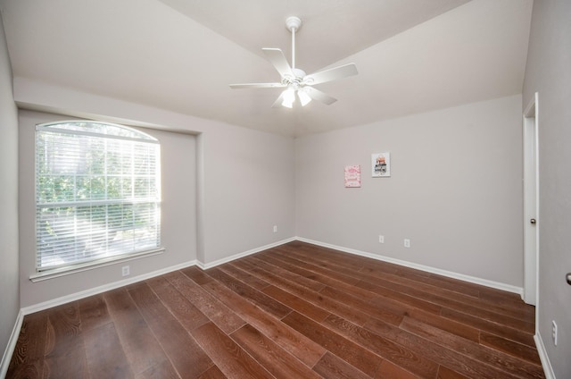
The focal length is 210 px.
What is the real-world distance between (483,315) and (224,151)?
397 centimetres

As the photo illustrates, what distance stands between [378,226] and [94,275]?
166 inches

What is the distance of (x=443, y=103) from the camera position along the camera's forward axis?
9.57 ft

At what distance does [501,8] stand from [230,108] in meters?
3.17

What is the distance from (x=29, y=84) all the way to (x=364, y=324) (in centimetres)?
407

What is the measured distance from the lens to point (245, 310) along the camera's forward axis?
2.28 meters

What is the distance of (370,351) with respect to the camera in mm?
1700

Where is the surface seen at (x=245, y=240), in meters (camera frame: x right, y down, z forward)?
(-0.77, 0.99, 4.02)

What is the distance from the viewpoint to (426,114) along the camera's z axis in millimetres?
3158

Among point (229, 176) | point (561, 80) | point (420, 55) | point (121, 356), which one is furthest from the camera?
point (229, 176)

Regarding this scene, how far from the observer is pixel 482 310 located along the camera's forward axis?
221 centimetres

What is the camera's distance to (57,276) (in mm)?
2383

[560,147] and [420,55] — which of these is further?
[420,55]

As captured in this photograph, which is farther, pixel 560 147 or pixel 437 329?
pixel 437 329

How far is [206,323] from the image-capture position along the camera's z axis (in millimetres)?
2080

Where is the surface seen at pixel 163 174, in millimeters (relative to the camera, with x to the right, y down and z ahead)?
(-1880, -227, 3215)

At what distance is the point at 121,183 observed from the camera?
2.85 meters

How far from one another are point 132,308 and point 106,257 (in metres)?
0.86

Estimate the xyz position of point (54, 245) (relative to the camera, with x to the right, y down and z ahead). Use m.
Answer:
(-2.64, 0.64, 2.38)

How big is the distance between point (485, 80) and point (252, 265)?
403 cm

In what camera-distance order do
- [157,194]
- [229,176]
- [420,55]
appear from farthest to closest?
[229,176] → [157,194] → [420,55]

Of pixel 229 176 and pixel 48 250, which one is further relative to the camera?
pixel 229 176

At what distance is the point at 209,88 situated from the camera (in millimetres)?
2811
